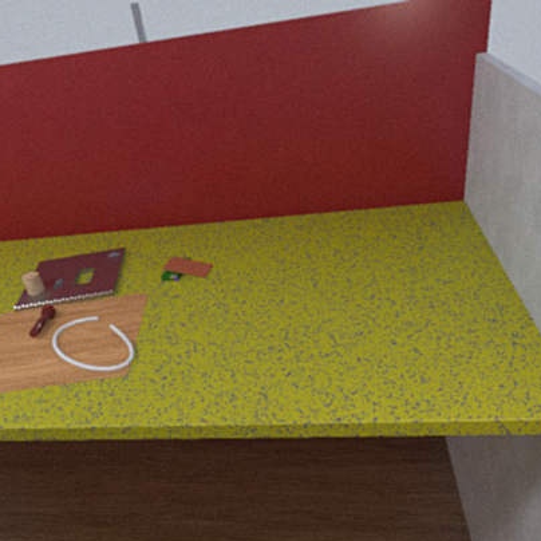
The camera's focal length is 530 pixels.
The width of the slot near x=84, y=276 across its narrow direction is 3.7 centimetres.
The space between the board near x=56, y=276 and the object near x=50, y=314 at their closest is 3.8 centimetres.
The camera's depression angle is 28°.
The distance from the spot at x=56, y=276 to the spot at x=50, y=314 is 17.2 centimetres.
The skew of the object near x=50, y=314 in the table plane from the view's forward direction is 7°.
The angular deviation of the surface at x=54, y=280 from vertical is 86°.
